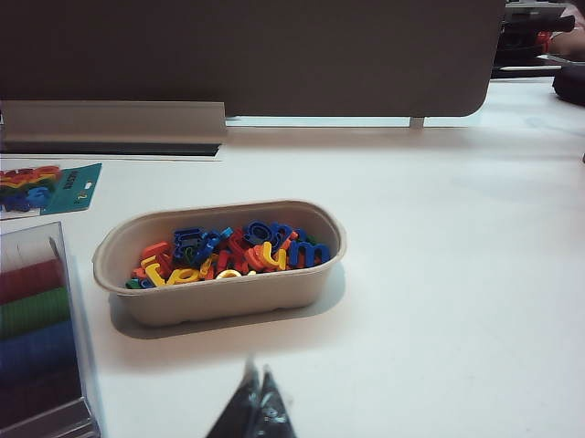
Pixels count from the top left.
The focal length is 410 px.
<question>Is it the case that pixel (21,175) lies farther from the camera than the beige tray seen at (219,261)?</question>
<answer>yep</answer>
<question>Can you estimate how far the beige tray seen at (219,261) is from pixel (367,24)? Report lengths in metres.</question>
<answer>0.463 m</answer>
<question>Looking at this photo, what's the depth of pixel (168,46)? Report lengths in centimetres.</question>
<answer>64.9 cm</answer>
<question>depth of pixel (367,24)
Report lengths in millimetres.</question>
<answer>621 mm</answer>
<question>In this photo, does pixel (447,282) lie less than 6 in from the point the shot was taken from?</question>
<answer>nope</answer>
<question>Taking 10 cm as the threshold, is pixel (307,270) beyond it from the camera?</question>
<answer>yep</answer>
